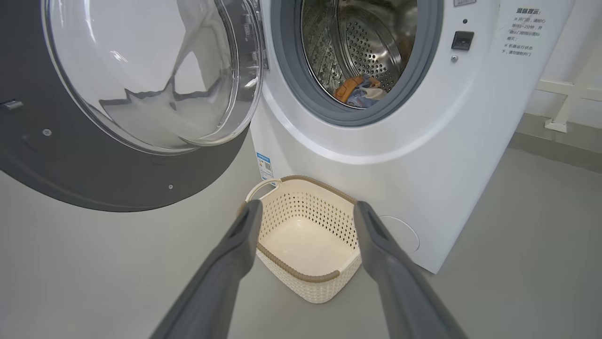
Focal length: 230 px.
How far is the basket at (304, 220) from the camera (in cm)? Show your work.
Physical span ≈ 28.5 cm
Endpoints: (296, 175), (319, 302)
Apparent span = √((319 - 296)² + (302 - 175)²) = 129 px
Depth = focal length × physical span / apparent span = 230 × 28.5 / 129 = 50.8 cm
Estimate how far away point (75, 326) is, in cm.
44.3
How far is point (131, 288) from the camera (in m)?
0.508
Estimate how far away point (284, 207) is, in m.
0.611
